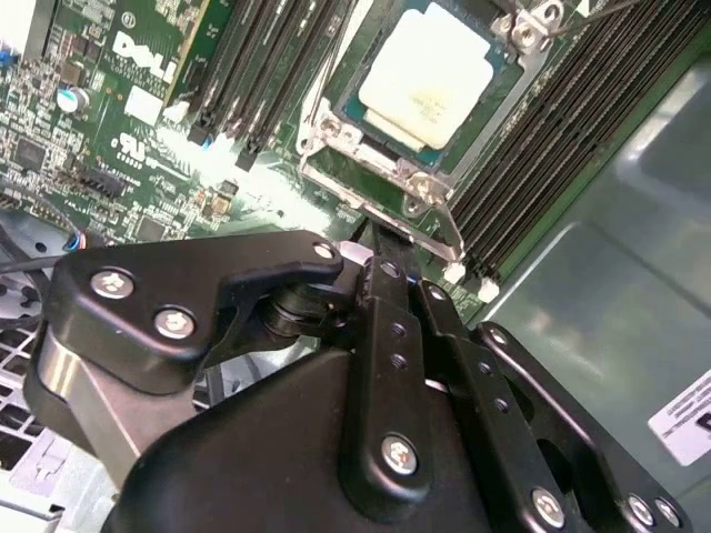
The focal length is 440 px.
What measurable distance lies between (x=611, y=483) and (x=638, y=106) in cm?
16.6

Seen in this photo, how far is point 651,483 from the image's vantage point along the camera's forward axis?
0.09m

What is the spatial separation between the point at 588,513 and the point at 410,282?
7.6cm

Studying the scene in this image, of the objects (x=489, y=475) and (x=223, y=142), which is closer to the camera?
(x=489, y=475)

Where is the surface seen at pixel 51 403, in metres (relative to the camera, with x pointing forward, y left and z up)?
(0.077, 0.054, -0.025)

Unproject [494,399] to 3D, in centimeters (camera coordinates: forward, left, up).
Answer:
(8.9, -2.9, -2.8)

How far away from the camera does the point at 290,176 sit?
7.87 inches

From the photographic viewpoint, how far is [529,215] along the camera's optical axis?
0.21m

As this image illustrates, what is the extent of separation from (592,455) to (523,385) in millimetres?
22

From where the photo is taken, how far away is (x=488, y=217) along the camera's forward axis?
8.16 inches

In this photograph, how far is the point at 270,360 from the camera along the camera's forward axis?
10.41 inches

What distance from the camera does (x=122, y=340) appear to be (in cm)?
6.6

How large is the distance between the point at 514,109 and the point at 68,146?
0.20 metres

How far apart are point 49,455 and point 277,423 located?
7.05 inches

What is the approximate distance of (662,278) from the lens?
0.15 meters

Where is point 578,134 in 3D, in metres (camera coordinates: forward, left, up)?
(0.191, -0.098, 0.056)

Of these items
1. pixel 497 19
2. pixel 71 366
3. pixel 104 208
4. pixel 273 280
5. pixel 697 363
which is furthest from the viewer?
pixel 104 208

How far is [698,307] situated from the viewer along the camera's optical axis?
5.29 inches

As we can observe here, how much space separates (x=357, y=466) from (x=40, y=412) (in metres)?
0.06

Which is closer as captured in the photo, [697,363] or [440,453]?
[440,453]

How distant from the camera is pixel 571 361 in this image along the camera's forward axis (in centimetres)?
16.7

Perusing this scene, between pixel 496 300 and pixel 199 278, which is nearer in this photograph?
pixel 199 278

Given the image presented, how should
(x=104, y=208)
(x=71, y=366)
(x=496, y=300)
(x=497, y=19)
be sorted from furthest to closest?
(x=496, y=300), (x=104, y=208), (x=497, y=19), (x=71, y=366)
